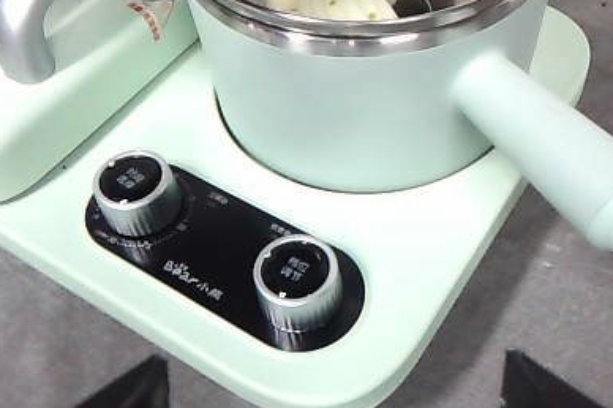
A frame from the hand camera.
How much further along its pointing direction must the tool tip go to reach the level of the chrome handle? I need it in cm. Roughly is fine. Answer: 21
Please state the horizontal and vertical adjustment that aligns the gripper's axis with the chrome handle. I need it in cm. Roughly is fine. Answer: left by 13 / up by 4
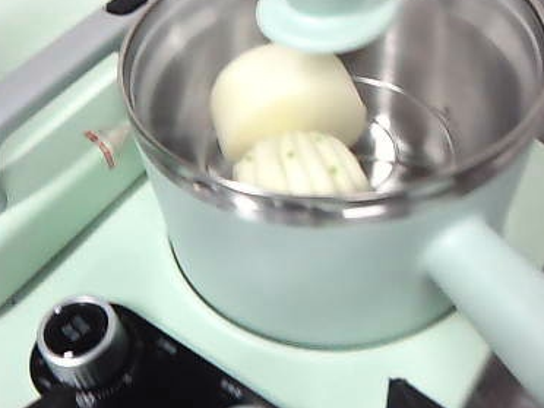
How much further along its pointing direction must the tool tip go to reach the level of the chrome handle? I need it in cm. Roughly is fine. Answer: 18
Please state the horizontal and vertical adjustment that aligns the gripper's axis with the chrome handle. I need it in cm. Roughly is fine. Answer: left by 10 / up by 3
